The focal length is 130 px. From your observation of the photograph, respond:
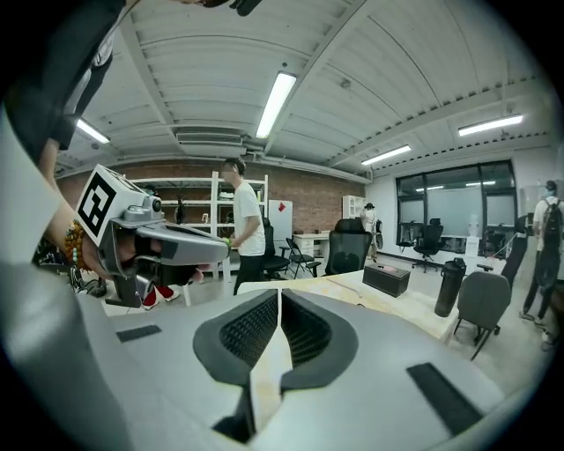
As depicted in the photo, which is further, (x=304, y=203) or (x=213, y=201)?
(x=304, y=203)

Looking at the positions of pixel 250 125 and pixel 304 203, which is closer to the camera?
pixel 250 125

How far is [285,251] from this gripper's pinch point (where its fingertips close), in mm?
2883

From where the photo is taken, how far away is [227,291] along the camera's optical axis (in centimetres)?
200.5

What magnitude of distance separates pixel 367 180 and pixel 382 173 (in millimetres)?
616

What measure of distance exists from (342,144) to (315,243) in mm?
2737

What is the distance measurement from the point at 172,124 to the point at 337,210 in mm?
4747

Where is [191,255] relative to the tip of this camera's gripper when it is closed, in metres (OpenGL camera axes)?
(-0.089, 0.019, -0.020)

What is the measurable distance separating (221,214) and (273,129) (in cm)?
216.2

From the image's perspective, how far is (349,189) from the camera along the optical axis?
4.322 meters

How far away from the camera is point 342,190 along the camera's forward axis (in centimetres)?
420.8

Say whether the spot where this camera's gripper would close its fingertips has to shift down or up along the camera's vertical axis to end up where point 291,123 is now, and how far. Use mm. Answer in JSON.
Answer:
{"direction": "up", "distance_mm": 2005}

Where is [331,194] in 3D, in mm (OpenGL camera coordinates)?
(1645, 975, -4067)

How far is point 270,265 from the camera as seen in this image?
2024 mm

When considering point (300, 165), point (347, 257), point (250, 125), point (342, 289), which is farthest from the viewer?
point (300, 165)

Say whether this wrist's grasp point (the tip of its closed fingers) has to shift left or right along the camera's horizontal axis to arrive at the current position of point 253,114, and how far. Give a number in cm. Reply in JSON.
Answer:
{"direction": "left", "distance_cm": 47.5}

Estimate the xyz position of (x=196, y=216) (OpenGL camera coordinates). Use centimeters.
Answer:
(-196.2, 19.3, -282.2)

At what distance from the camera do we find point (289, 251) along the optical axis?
2961 millimetres

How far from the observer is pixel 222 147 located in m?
2.455

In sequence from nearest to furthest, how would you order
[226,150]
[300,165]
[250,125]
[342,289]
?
[342,289] < [250,125] < [226,150] < [300,165]

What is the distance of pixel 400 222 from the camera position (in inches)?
138.75

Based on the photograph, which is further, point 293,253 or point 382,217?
point 382,217

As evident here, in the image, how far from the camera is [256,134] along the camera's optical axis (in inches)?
77.65

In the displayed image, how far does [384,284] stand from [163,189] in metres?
4.026

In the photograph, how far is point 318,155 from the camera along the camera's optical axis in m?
3.466

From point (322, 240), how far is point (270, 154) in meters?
2.850

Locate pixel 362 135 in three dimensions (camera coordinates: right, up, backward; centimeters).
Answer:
(178.4, 194.6, -230.5)
